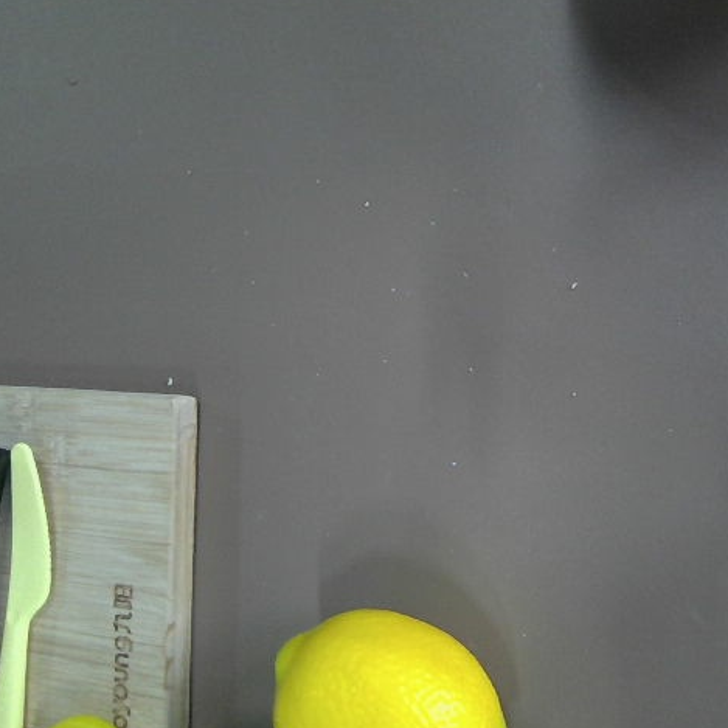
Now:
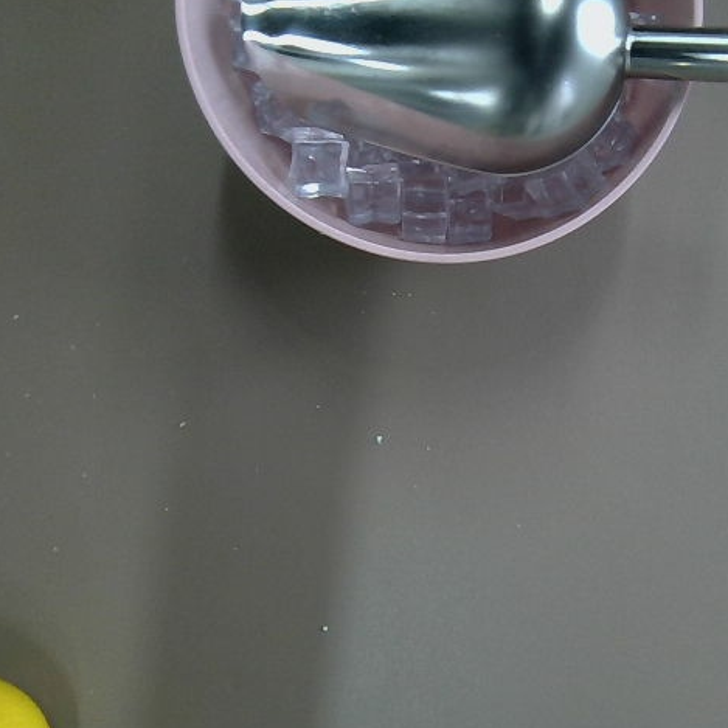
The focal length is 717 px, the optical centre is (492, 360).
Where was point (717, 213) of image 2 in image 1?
out of view
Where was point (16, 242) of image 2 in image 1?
[352, 119]
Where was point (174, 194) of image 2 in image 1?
[513, 11]
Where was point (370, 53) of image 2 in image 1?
out of view
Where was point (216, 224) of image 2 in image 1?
[569, 30]
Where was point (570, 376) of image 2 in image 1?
out of view
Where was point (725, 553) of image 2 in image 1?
out of view
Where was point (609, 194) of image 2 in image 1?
out of view
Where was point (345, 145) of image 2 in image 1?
out of view
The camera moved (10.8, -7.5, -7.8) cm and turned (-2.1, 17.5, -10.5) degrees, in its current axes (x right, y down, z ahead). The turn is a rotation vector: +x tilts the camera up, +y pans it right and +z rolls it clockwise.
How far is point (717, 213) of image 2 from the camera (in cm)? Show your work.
Same point in image 1: out of view, so can't triangulate
Estimated depth ≈ 37.4 cm
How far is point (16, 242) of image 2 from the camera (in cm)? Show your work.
Same point in image 1: (352, 119)
Lens distortion: small
Corrected for the turn = (352, 119) rotated by (2.1, -17.5, 10.5) degrees = (157, 16)
Parallax in y = 16 - 242 = -226 px
Pixels from centre = 16 - 360 = -344 px
Depth = (focal length · move down - pixels from centre · move ahead) / parallax = (717 · (-7.5) - (-344) · (-7.8)) / (-226) = (-5377.5 - 2683.2) / (-226) = -8060.7 / (-226) = 35.7 cm
